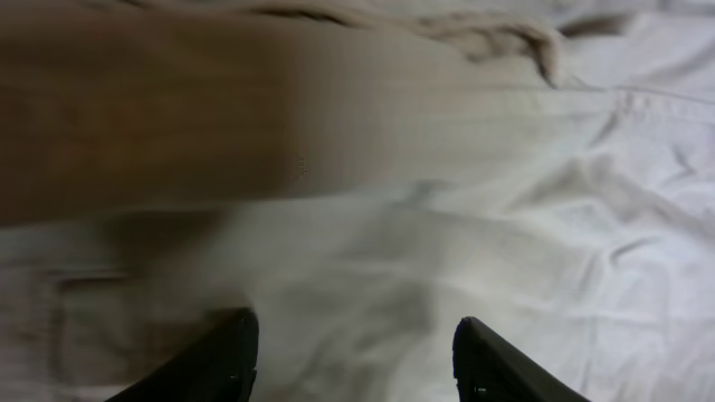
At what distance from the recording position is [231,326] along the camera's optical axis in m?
0.080

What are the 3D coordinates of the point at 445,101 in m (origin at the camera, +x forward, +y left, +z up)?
(0.109, -0.026, 0.031)

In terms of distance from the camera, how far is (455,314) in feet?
0.389

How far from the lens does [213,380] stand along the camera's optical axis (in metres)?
0.068

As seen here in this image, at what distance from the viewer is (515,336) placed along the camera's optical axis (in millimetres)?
130

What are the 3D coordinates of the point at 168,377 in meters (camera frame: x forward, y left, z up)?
(0.059, 0.031, -0.029)

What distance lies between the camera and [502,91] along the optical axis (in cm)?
11.5

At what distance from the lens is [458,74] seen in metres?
0.111

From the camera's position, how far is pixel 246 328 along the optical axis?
8.6 centimetres

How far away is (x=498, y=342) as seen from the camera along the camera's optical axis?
76mm

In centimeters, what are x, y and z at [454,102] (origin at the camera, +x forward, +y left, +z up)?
(11.0, -2.9, 3.0)

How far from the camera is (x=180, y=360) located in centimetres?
6.5
